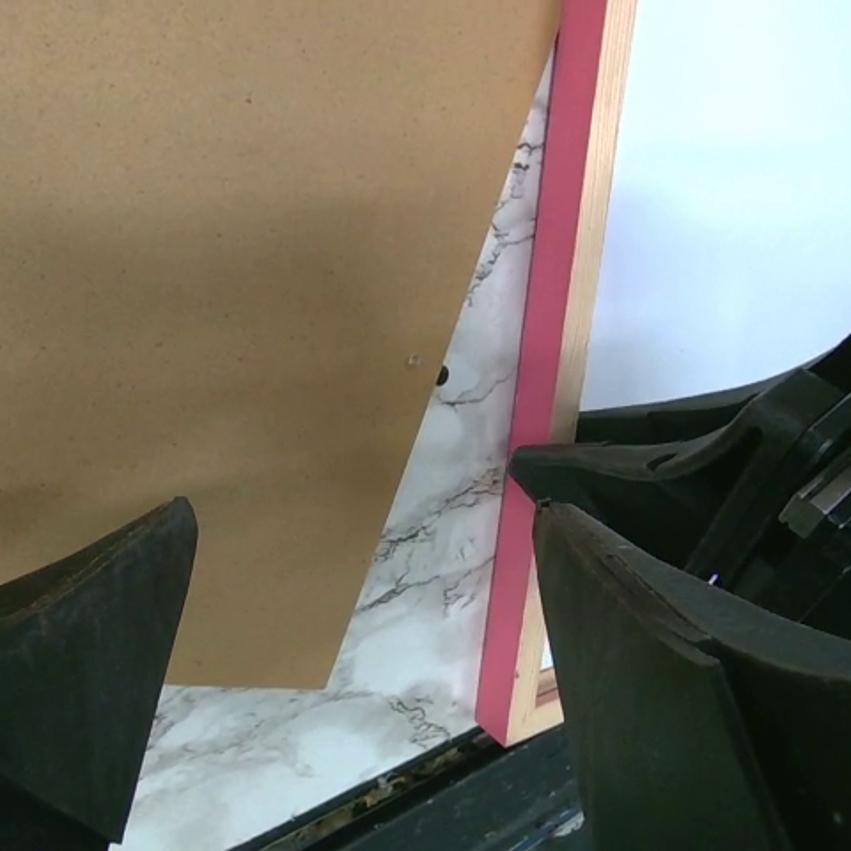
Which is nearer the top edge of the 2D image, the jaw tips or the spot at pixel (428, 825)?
The jaw tips
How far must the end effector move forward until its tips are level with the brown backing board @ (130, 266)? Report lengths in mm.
Around 65 millimeters
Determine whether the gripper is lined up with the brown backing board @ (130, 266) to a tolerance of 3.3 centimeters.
Nope
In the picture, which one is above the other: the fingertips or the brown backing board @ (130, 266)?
The brown backing board @ (130, 266)
